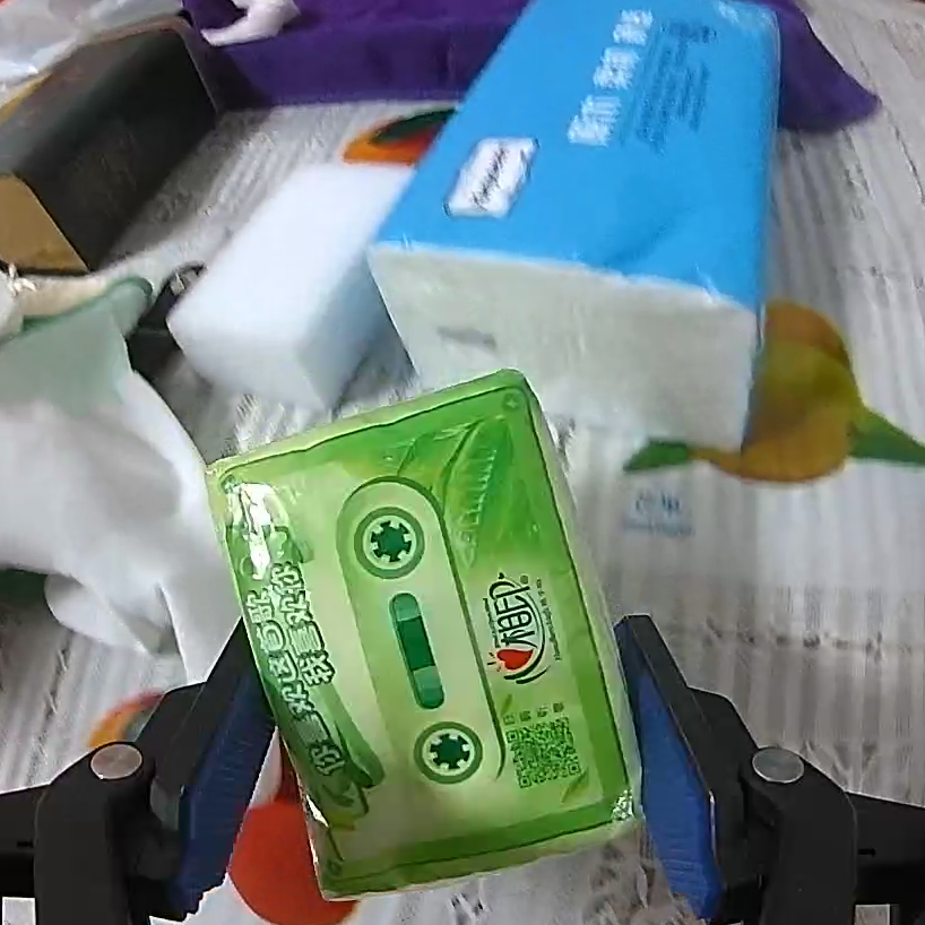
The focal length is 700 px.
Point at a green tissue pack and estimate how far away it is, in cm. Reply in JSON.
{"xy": [417, 591], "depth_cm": 9.8}
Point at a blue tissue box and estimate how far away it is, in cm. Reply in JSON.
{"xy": [580, 230], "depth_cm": 13.8}
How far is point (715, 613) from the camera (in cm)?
14.7
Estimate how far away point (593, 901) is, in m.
0.119
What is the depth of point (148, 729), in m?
0.081
